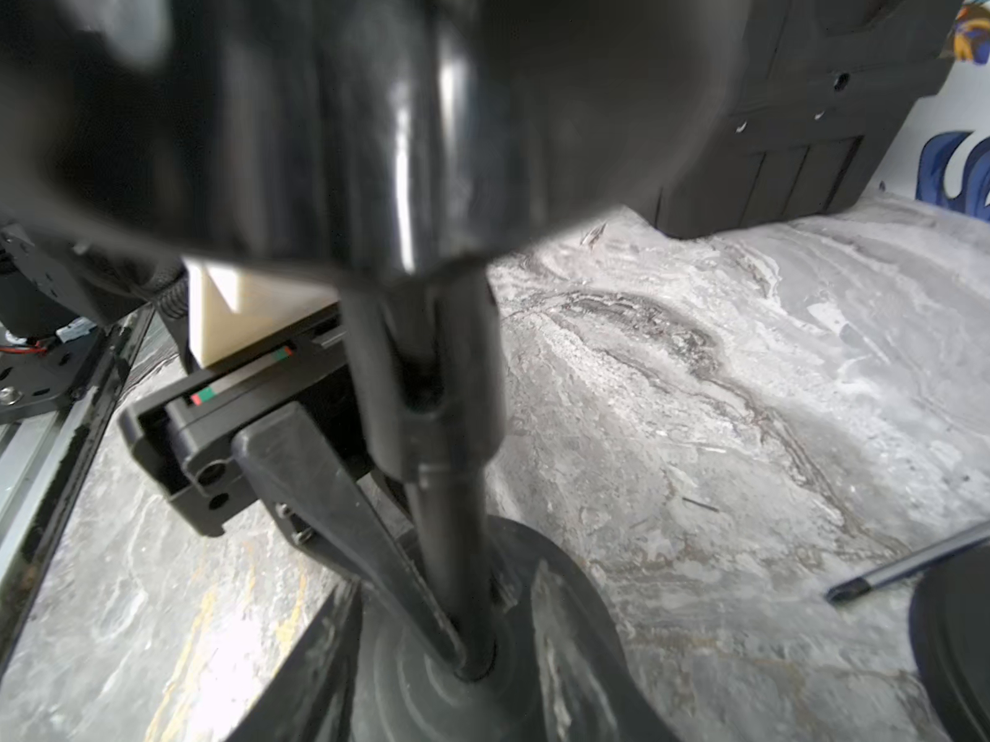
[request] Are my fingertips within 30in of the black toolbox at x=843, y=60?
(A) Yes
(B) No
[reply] A
